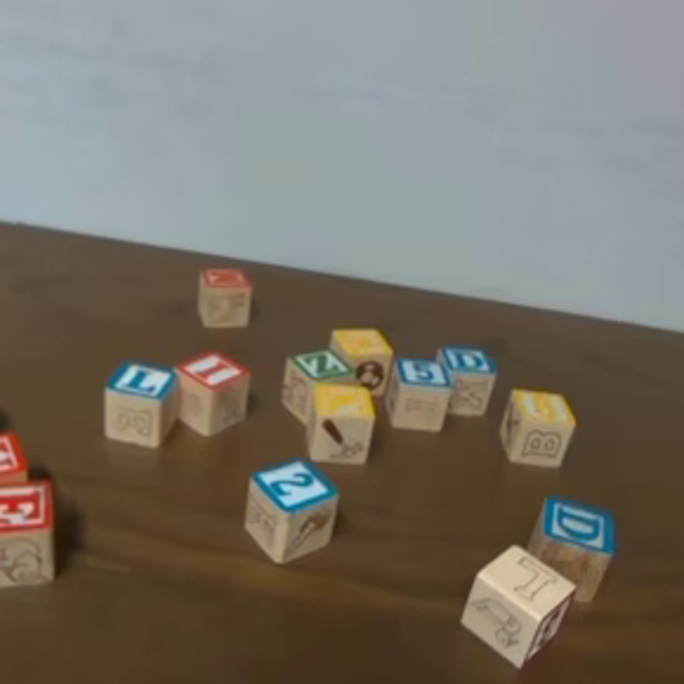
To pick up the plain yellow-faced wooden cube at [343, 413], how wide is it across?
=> My estimate is 3.4 centimeters.
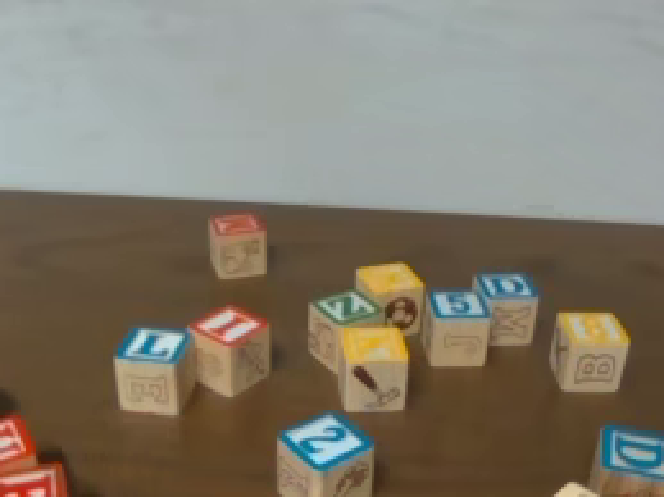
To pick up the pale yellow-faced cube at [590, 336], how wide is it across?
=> My estimate is 3.6 centimeters.
